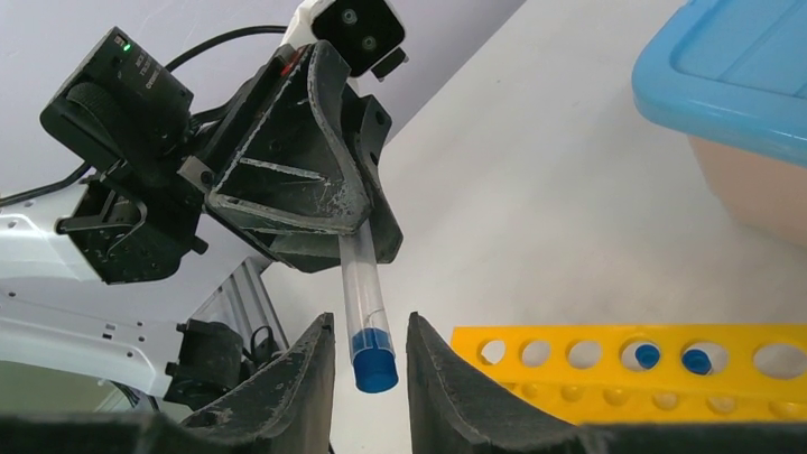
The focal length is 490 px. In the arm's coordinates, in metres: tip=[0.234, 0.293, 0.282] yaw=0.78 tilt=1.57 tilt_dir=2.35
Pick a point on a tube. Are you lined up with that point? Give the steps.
Tube: pixel (367, 322)
Going straight down, the gripper lands at: (371, 323)
Gap right in the image ≈ 0.001 m
Gap up in the image ≈ -0.001 m
Image right, in the arm's axes = (cos(yaw), sin(yaw)) = (cos(0.78), sin(0.78)) = (0.711, 0.703)
Image up, in the arm's axes = (-sin(yaw), cos(yaw)) = (-0.703, 0.711)
Move = gap right × image right + gap up × image up = 0.001 × (0.711, 0.703) + (-0.001) × (-0.703, 0.711) = (0.001, 0.000) m
New position = tip + move = (0.234, 0.293) + (0.001, 0.000) = (0.235, 0.293) m
Distance to move = √(0.001² + 0.000²) = 0.001 m
Lined up (within 0.02 m)? 0.001 < 0.02, so yes
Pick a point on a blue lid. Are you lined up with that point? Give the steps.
Blue lid: pixel (740, 73)
Going straight down, the gripper lands at: (371, 323)
Gap right in the image ≈ 0.156 m
Gap up in the image ≈ 0.168 m
Image right, in the arm's axes = (cos(yaw), sin(yaw)) = (cos(0.78), sin(0.78)) = (0.711, 0.703)
Image up, in the arm's axes = (-sin(yaw), cos(yaw)) = (-0.703, 0.711)
Move = gap right × image right + gap up × image up = 0.156 × (0.711, 0.703) + 0.168 × (-0.703, 0.711) = (-0.007, 0.229) m
New position = tip + move = (0.234, 0.293) + (-0.007, 0.229) = (0.227, 0.522) m
Distance to move = √((-0.007)² + 0.229²) = 0.229 m
Lined up (within 0.02 m)? 0.229 ≥ 0.02, so no
